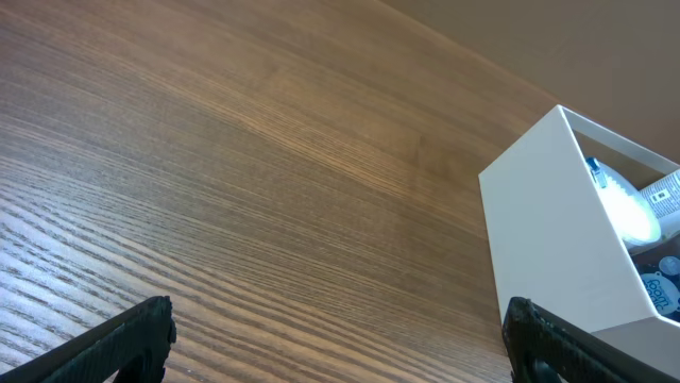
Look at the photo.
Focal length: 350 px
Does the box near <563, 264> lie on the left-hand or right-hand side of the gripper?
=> My answer: right.
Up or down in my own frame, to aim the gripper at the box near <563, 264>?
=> It's down.
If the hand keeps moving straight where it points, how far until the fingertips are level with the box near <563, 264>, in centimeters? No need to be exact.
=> Close to 12 cm.
